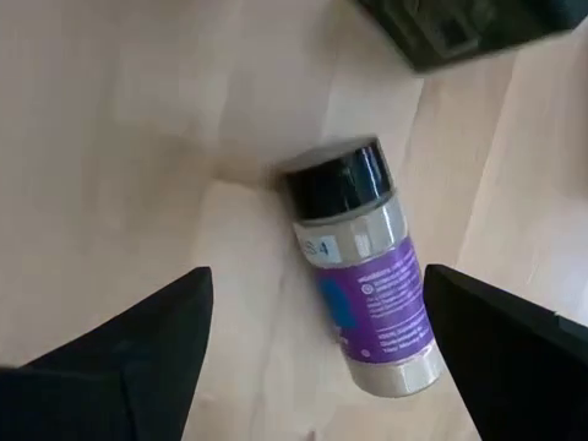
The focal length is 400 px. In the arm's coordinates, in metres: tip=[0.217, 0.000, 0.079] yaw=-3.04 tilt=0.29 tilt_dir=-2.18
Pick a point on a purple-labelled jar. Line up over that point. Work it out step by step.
Purple-labelled jar: at (348, 226)
Spot straight below the gripper: (263, 234)
Offset right in the image ≈ 0.026 m
Offset up in the image ≈ 0.009 m
Image right, in the arm's axes = (cos(yaw), sin(yaw)) = (cos(-3.04), sin(-3.04)) = (-0.995, -0.101)
Image up, in the arm's axes = (-sin(yaw), cos(yaw)) = (0.101, -0.995)
Move = offset right × image right + offset up × image up = 0.026 × (-0.995, -0.101) + 0.009 × (0.101, -0.995) = (-0.025, -0.012) m
Target = tip + move = (0.217, 0.000) + (-0.025, -0.012) = (0.192, -0.012) m
Distance to move = √((-0.025)² + (-0.012)²) = 0.028 m
Already lined up (within 0.02 m)? 0.028 ≥ 0.02, so no
